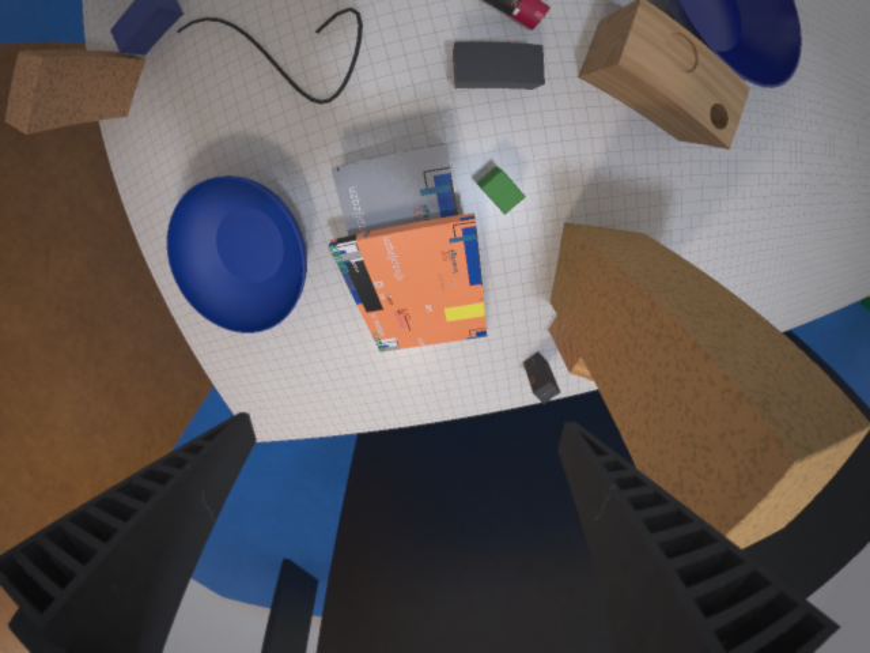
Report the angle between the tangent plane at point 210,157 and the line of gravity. about 90 degrees
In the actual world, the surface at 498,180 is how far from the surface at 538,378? about 7.3 in
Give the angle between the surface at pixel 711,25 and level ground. about 0 degrees
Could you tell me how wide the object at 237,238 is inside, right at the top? about 5.6 in
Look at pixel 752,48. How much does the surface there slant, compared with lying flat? about 52 degrees
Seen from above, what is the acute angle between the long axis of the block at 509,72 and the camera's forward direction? about 86 degrees
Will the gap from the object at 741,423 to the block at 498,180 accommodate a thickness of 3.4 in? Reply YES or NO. NO
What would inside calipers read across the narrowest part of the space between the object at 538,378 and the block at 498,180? about 6.1 in
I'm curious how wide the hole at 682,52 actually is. about 1.2 in
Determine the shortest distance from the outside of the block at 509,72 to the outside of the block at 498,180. about 2.6 in
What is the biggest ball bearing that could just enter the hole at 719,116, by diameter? about 0.8 in
